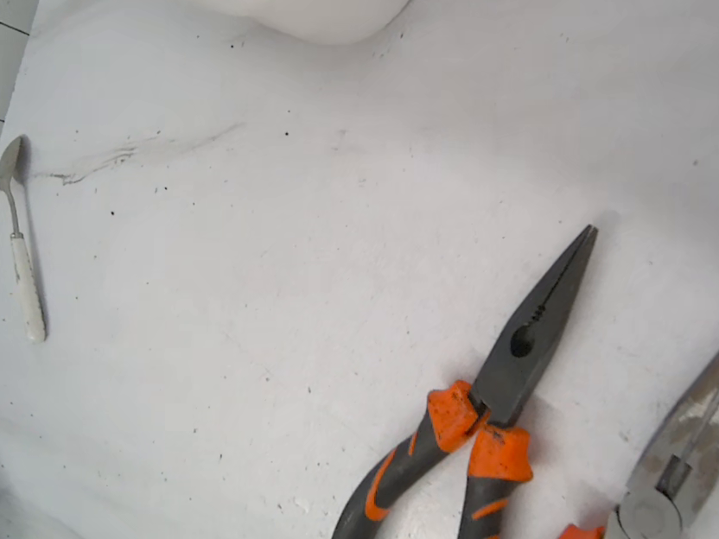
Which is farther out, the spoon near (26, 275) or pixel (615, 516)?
the spoon near (26, 275)
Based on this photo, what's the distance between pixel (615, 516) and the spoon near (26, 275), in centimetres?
42.9 cm
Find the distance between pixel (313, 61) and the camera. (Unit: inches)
11.5 in
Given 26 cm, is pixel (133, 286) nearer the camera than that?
nope
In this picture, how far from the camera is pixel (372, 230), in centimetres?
25.6 cm
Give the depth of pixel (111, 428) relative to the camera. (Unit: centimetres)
36.4 cm
